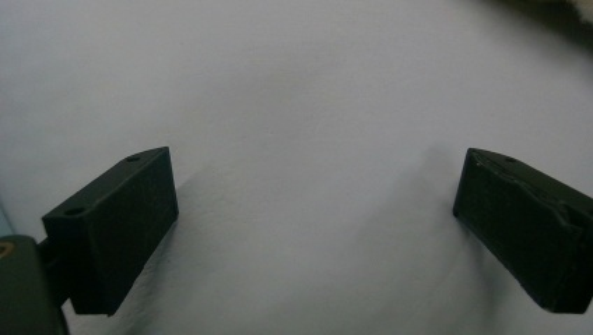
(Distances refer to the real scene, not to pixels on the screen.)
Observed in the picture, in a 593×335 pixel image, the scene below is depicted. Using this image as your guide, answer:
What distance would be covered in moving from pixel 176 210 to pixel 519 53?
153mm

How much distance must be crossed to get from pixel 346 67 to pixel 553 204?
0.290 feet

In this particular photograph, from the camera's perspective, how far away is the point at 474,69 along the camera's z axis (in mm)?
127

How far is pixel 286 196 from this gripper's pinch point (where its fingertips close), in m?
0.018

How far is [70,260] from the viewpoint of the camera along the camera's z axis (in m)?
0.058

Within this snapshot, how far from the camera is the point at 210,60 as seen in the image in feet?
0.419

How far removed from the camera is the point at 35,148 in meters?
0.110

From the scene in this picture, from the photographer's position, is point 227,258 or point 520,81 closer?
point 227,258

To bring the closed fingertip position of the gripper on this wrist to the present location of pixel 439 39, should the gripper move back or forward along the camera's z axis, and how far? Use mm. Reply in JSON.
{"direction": "forward", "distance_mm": 22}

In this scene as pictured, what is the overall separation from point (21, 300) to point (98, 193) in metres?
0.023

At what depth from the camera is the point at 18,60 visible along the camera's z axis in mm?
127

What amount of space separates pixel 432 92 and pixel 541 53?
0.183ft

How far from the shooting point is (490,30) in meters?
0.136

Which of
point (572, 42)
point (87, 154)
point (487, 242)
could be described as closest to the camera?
point (487, 242)

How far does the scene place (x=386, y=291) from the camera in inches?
3.55

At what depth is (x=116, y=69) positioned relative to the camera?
0.125 m

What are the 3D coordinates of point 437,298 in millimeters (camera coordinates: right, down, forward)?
(41, 39, 89)

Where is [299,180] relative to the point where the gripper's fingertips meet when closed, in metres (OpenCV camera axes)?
(-0.009, 0.003, -0.007)

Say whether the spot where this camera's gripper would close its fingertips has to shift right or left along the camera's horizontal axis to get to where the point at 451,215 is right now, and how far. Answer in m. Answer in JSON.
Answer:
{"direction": "right", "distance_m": 0.041}

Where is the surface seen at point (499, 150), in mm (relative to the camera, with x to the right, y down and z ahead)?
(75, -7, 111)

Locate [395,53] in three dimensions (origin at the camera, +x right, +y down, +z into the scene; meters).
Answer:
(0.042, -0.049, 0.130)

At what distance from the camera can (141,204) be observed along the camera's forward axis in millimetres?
73

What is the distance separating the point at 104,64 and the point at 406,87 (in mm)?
125

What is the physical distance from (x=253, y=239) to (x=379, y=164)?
5.1 cm

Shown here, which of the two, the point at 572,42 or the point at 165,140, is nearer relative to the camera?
the point at 165,140

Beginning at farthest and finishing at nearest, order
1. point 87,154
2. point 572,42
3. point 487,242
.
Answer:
point 572,42 → point 87,154 → point 487,242

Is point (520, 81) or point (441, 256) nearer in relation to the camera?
point (441, 256)
